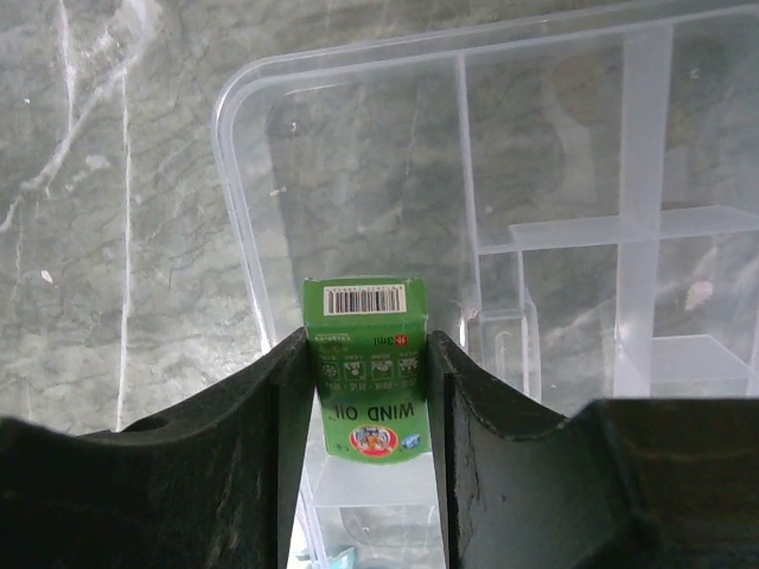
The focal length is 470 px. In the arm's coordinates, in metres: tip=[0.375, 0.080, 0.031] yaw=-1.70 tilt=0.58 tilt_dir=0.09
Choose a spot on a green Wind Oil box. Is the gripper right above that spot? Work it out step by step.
Green Wind Oil box: pixel (364, 323)
Going straight down, the gripper lands at: (378, 333)
Offset right in the image ≈ -0.001 m
Offset up in the image ≈ 0.011 m
Image right, in the arm's axes = (cos(yaw), sin(yaw)) = (cos(-1.70), sin(-1.70)) = (-0.129, -0.992)
Image up, in the arm's axes = (-sin(yaw), cos(yaw)) = (0.992, -0.129)
Move = offset right * image right + offset up * image up = -0.001 * (-0.129, -0.992) + 0.011 * (0.992, -0.129) = (0.011, 0.000) m
Goal = tip + move = (0.375, 0.080) + (0.011, 0.000) = (0.386, 0.080) m
Distance to move = sqrt(0.011^2 + 0.000^2) = 0.011 m
Lined up (within 0.02 m)? 0.011 < 0.02, so yes
